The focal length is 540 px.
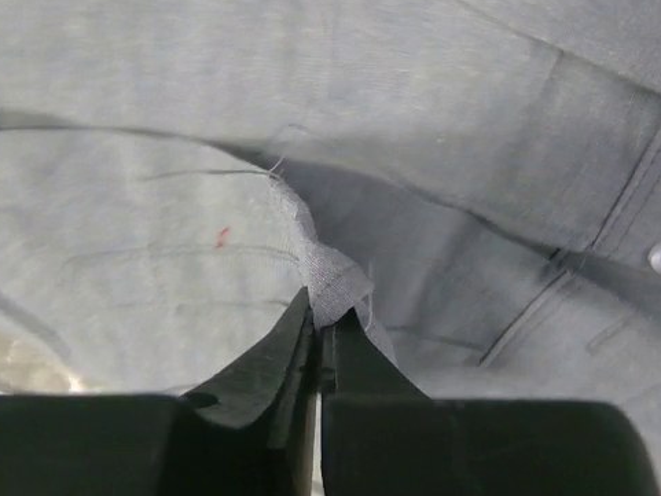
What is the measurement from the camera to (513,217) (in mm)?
167

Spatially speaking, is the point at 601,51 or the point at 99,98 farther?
the point at 99,98

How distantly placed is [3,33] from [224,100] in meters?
0.07

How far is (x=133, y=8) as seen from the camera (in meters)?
0.15

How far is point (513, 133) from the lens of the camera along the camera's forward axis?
15.1 centimetres

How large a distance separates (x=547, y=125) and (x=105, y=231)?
163 mm

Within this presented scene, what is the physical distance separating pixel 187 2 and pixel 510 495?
0.15 meters

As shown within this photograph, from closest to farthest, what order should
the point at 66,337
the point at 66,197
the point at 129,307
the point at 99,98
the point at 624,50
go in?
1. the point at 624,50
2. the point at 99,98
3. the point at 66,197
4. the point at 129,307
5. the point at 66,337

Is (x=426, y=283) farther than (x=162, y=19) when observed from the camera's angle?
Yes

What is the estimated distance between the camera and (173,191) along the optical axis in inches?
7.53

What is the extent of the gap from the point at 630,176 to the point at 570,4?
52 millimetres

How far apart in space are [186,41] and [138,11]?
16 millimetres

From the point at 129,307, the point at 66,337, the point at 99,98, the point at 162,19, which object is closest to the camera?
the point at 162,19

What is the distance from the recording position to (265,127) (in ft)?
0.55

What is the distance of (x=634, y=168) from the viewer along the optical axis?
149 mm

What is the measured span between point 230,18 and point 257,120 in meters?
0.03

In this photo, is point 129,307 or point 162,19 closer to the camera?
point 162,19

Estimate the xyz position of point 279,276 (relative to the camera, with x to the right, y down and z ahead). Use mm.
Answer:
(-19, 11, 203)

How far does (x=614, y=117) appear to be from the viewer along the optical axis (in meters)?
0.14

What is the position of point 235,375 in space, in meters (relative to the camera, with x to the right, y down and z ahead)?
(-0.015, 0.020, 0.086)

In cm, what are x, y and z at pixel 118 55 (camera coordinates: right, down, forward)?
(-6.5, -5.9, 16.5)

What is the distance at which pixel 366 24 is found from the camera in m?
0.14

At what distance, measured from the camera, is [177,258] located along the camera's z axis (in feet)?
0.69
